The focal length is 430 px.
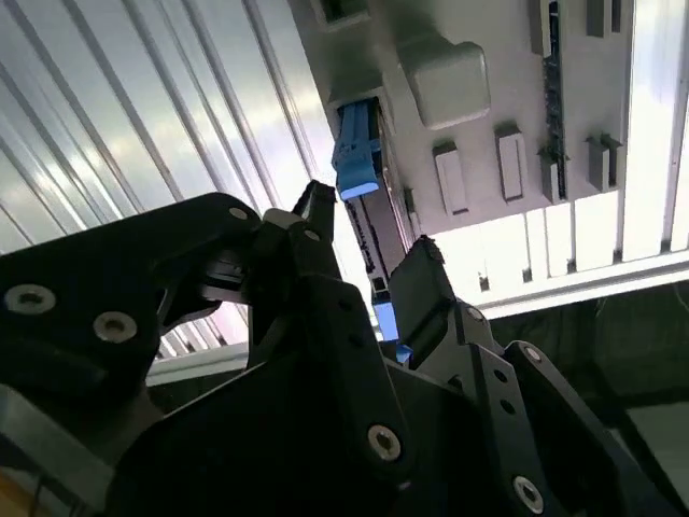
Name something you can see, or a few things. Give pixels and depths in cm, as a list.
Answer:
- disk [359,172]: 18.2 cm

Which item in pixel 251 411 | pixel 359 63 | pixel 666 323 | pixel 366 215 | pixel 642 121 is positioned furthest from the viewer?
pixel 666 323

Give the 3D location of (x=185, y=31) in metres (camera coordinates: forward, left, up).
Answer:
(0.299, 0.111, 0.159)

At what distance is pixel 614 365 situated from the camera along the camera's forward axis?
158.8 cm

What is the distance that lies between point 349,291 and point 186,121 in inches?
11.64

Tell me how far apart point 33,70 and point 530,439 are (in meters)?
0.398

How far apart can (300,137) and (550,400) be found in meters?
0.282

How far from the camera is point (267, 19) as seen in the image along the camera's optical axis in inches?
11.51

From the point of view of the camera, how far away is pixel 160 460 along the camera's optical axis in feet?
0.180

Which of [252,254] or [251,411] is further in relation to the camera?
[252,254]

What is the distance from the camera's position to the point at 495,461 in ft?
0.227

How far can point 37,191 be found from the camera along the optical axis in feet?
1.224

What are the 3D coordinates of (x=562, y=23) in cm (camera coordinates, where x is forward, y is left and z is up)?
(25.8, -13.5, 14.3)

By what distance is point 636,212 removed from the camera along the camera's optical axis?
360mm

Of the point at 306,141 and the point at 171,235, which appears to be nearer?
the point at 171,235

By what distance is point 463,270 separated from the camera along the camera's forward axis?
40.1 cm

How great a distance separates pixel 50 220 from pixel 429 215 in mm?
343

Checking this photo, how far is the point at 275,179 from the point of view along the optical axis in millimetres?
359
